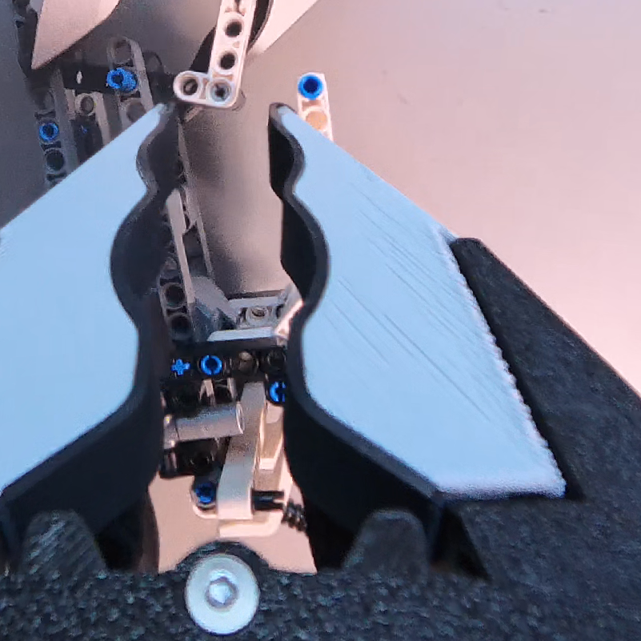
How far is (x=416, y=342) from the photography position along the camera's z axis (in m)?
0.084

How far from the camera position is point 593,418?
0.079 metres

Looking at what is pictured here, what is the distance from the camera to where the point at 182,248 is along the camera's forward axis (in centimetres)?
16.1

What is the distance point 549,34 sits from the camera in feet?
0.773

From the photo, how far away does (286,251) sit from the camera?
0.374 ft

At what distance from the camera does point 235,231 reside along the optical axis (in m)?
0.223

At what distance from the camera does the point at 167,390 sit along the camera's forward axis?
16.4 cm

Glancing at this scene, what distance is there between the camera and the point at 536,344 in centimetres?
8.6

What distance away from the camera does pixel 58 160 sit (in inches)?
6.20
